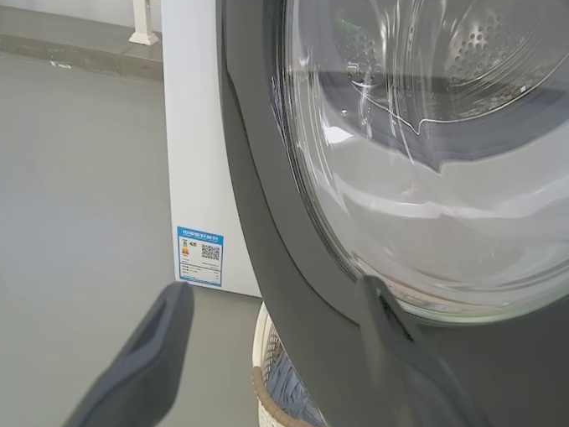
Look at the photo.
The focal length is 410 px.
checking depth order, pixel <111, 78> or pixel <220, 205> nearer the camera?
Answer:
Pixel <220, 205>, it seems.
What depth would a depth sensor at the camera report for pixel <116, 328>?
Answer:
About 55.9 centimeters.
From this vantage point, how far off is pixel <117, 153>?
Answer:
Close to 86.8 centimeters.
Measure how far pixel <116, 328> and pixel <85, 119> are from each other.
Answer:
Roughly 58.4 centimeters in a straight line.
